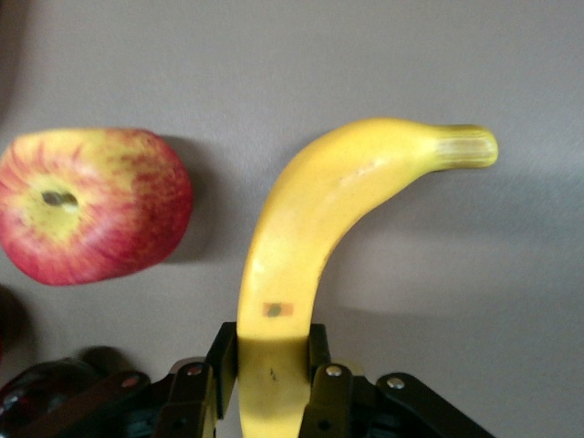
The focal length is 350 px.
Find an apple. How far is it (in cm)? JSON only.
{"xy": [96, 201], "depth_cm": 12.8}
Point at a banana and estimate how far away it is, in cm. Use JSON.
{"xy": [353, 168], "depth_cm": 13.5}
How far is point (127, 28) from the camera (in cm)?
18.3
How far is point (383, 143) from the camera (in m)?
0.136
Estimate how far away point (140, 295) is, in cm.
19.8
